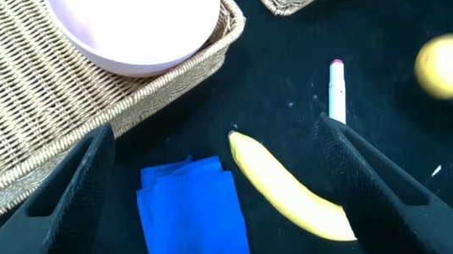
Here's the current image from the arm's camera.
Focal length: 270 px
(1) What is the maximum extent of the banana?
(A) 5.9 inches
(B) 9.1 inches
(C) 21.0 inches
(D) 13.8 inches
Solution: A
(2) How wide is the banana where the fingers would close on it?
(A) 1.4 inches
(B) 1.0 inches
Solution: A
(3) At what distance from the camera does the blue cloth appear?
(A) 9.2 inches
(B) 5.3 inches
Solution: A
